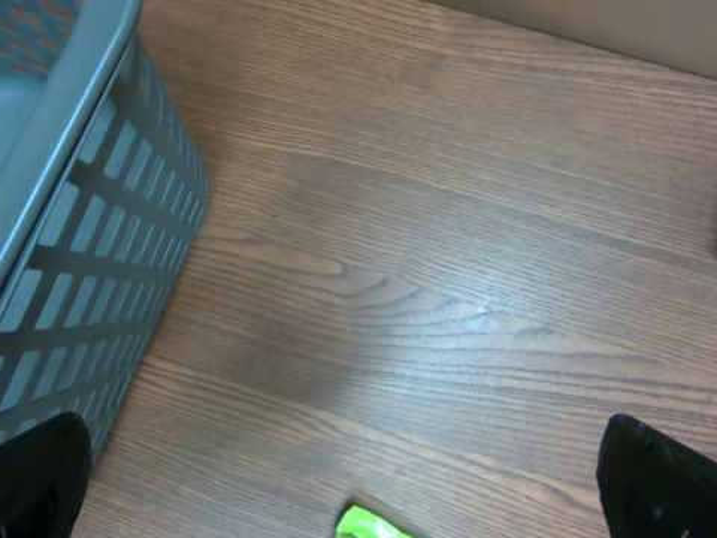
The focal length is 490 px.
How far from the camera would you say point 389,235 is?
1.399ft

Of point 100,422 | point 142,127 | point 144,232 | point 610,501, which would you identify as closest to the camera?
point 610,501

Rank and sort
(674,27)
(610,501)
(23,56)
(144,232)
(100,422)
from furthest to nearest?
(674,27), (23,56), (100,422), (144,232), (610,501)

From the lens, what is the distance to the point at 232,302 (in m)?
0.42

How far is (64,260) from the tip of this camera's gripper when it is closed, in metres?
0.18

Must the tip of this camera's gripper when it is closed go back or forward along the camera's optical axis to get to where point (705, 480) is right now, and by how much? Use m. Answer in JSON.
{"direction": "back", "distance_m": 0.027}

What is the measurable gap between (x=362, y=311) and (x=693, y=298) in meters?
0.29

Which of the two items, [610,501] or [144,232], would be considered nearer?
[610,501]

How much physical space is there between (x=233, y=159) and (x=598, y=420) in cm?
38.6

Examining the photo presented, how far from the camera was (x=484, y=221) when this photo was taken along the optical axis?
1.410 feet

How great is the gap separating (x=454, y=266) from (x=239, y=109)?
23.9 cm

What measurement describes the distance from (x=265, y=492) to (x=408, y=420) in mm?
134

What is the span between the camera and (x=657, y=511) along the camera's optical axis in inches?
2.94

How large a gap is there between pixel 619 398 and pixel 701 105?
27.4 cm

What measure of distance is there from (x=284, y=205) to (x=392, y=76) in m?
0.15

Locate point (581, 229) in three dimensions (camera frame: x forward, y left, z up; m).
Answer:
(0.432, -0.195, 0.035)

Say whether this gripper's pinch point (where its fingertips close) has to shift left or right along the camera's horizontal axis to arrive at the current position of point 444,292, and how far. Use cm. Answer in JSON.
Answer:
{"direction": "right", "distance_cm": 7.8}

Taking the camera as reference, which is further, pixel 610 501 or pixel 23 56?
pixel 23 56

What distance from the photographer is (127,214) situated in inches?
10.19

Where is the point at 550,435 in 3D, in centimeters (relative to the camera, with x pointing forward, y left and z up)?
(41.1, -16.0, -13.9)

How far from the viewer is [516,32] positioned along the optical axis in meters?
0.45

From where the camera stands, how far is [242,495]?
1.309ft

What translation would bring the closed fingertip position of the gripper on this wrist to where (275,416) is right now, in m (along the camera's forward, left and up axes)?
(0.311, 0.065, -0.090)

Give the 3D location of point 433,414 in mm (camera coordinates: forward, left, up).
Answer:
(410, -63, -122)

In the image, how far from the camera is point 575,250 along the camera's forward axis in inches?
16.90

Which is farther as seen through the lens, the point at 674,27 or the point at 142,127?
the point at 674,27

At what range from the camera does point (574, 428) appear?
412 millimetres
